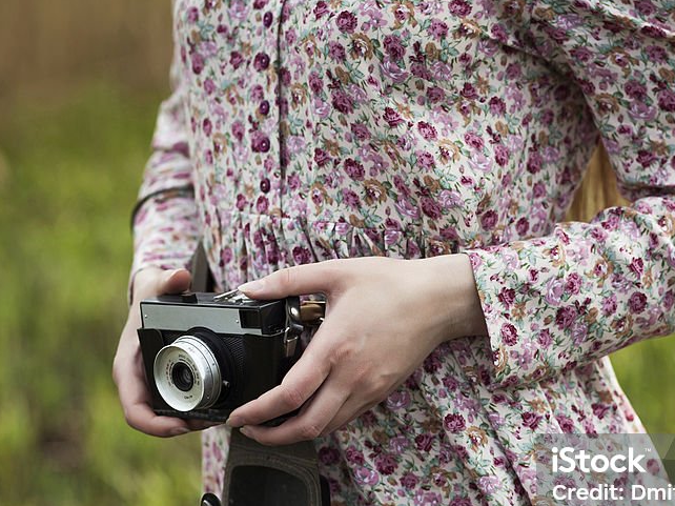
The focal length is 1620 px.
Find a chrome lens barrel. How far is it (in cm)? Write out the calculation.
Position in the image: (188, 373)
Edge pixels: (177, 339), (199, 408)
Size in pixels = √((199 − 177)² + (408 − 339)²) = 72 px
Actual size ≈ 4.5 cm
Depth = focal length × actual size / size in pixels = 1620 × 4.5 / 72 = 101.2 cm
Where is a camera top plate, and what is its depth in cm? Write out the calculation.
Position in the image: (215, 315)
Edge pixels: (140, 310), (298, 316)
Size in pixels = √((298 − 140)² + (316 − 310)²) = 158 px
Actual size ≈ 9.8 cm
Depth = focal length × actual size / size in pixels = 1620 × 9.8 / 158 = 100.5 cm
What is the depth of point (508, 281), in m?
1.03
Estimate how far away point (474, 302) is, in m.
1.03
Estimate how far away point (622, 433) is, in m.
1.13
